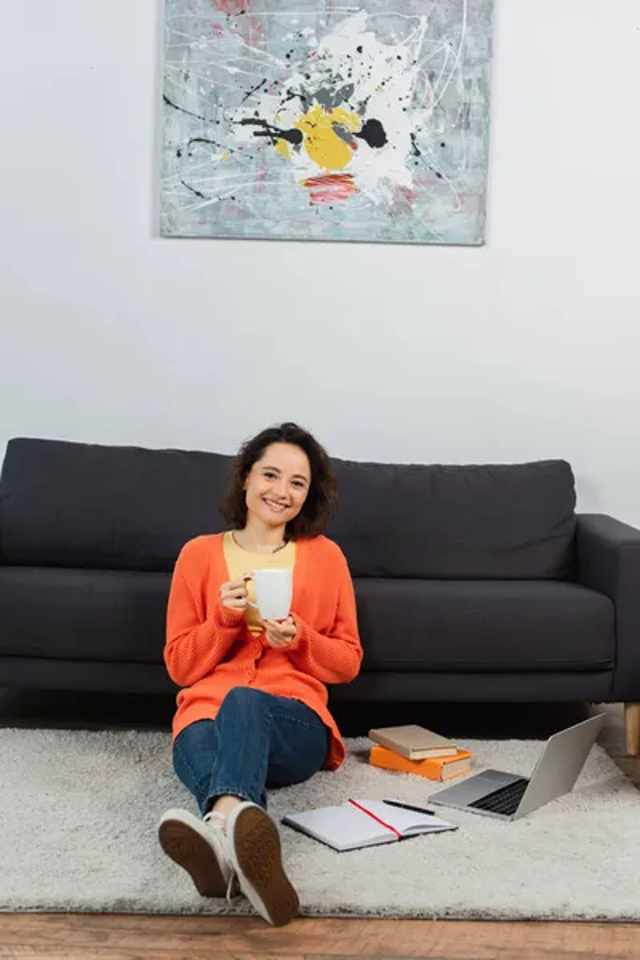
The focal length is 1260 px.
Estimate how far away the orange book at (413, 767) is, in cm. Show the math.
Endpoints: (368, 761), (470, 766)
Real span ≈ 24.4 cm
Span in pixels = √((470 − 368)² + (766 − 761)²) = 102 px
Distance from the camera = focal length × real span ÷ span in pixels = 1260 × 24.4 ÷ 102 = 301.4 cm
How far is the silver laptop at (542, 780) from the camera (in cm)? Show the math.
Endpoints: (429, 802), (604, 716)
Real span ≈ 42.8 cm
Span in pixels = √((604 − 429)² + (802 − 716)²) = 195 px
Distance from the camera = focal length × real span ÷ span in pixels = 1260 × 42.8 ÷ 195 = 276.6 cm
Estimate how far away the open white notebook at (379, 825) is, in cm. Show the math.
Endpoints: (281, 819), (456, 828)
Real span ≈ 35.6 cm
Span in pixels = √((456 − 281)² + (828 − 819)²) = 175 px
Distance from the camera = focal length × real span ÷ span in pixels = 1260 × 35.6 ÷ 175 = 256.3 cm
